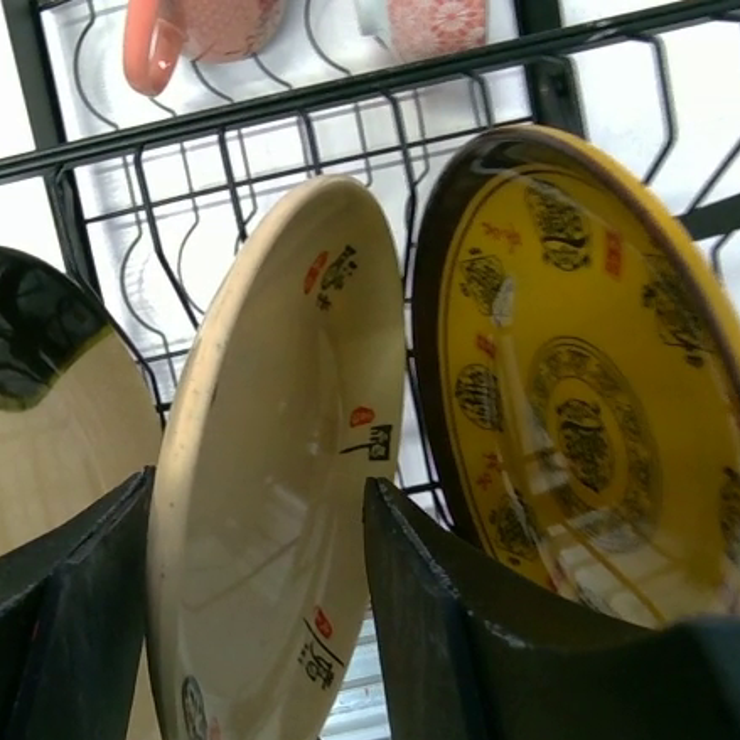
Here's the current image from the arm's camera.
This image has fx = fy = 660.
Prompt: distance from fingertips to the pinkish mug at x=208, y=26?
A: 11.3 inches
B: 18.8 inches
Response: A: 11.3 inches

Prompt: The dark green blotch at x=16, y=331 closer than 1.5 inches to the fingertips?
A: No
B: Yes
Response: A: No

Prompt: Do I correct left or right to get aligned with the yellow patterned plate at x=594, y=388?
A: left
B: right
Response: B: right

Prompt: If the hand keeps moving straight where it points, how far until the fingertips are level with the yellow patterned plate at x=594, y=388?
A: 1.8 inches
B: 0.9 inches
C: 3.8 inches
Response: B: 0.9 inches

